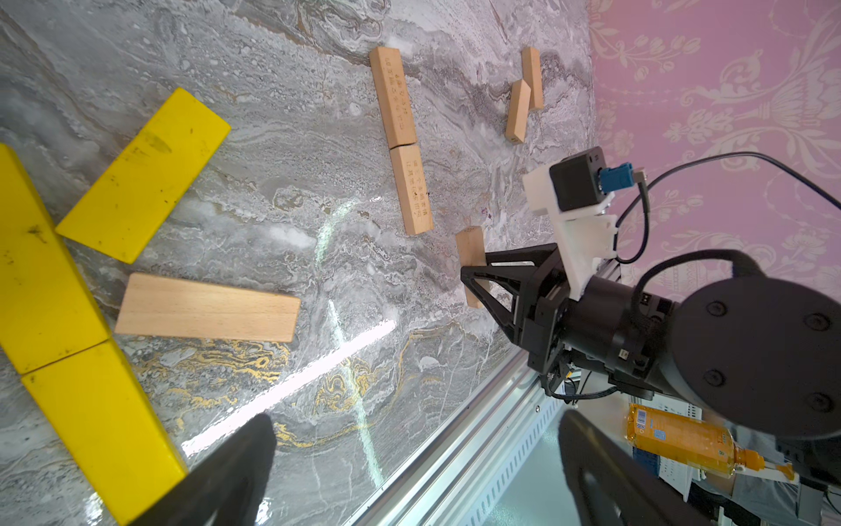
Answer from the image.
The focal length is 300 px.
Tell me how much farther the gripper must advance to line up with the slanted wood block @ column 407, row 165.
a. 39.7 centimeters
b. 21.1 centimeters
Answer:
b.
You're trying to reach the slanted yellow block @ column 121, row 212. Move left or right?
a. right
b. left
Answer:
b.
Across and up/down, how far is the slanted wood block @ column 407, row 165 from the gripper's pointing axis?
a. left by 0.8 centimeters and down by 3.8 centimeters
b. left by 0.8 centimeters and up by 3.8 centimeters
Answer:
b.
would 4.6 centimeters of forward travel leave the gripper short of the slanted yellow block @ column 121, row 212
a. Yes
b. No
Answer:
a.
